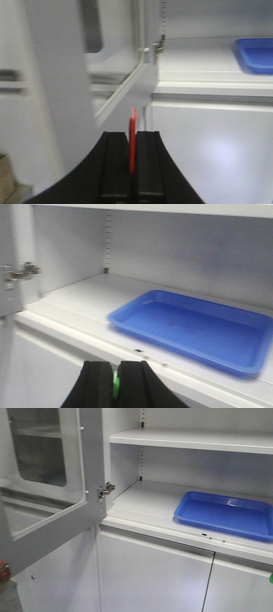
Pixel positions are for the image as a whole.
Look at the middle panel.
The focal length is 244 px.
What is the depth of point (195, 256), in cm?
78.0
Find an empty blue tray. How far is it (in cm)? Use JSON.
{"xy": [193, 327], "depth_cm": 58.8}
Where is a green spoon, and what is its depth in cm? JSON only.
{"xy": [116, 385], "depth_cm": 9.9}
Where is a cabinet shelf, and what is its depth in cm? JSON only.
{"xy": [75, 297], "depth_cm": 75.7}
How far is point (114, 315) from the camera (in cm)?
57.8
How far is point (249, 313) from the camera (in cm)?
60.2
